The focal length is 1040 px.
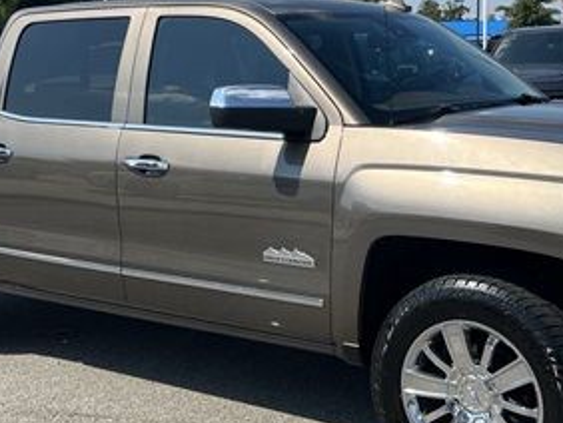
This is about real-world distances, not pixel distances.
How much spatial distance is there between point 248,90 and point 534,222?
3.98 feet

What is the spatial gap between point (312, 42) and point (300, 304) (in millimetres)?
1091

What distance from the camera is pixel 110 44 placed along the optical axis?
4903mm

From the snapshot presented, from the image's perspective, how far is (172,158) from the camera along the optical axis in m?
4.48

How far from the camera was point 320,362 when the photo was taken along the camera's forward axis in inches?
219

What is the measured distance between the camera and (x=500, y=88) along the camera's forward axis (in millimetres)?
4740

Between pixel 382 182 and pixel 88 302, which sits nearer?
pixel 382 182

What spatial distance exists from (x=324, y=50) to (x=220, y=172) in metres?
0.66

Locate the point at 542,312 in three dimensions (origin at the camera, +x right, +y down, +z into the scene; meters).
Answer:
(0.89, 0.35, 3.50)

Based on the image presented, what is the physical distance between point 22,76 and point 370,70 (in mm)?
1925

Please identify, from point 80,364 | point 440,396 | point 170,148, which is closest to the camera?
point 440,396

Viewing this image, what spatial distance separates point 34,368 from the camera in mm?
5694

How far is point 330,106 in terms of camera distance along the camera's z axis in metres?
4.06

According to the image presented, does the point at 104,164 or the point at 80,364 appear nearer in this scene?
the point at 104,164

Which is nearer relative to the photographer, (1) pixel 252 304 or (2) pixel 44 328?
(1) pixel 252 304

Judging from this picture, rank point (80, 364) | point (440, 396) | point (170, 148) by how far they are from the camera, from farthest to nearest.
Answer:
point (80, 364) → point (170, 148) → point (440, 396)

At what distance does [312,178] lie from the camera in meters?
4.01

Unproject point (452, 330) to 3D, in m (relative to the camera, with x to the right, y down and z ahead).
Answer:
(0.62, 0.43, 3.73)

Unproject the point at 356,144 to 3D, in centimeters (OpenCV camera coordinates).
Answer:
(29, -25, 393)

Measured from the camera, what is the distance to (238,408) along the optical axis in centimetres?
492

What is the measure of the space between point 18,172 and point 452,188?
239cm

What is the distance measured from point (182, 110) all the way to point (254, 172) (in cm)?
57

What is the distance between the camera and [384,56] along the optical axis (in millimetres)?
4520
